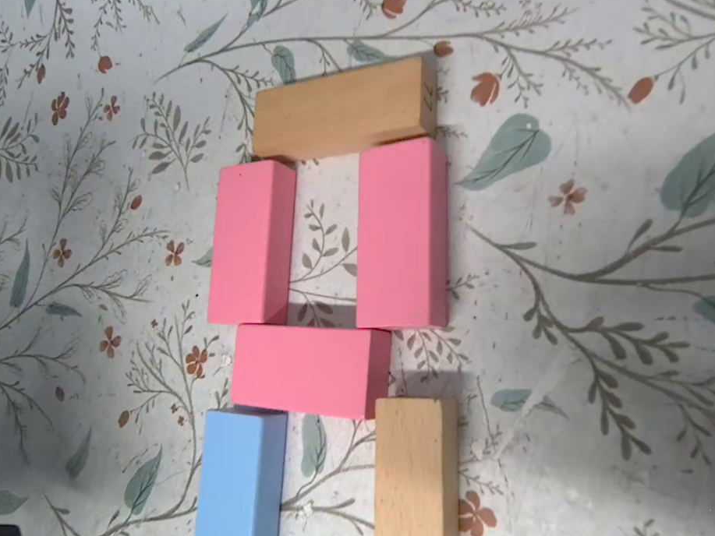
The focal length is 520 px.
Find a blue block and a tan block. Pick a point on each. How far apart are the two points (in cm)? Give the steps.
Blue block: pixel (237, 493), depth ~ 19.5 cm
Tan block: pixel (416, 524), depth ~ 16.6 cm
Difference across the image ~ 6.8 cm
Depth difference = 19.5 - 16.6 = 2.9 cm
Total distance = sqrt(difference across the image**2 + depth difference**2) = sqrt(6.8**2 + 2.9**2) = 7.4 cm
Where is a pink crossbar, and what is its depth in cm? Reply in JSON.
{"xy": [311, 372], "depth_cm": 18.8}
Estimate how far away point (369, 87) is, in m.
0.192
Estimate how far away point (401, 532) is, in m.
0.168
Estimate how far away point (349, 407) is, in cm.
18.0
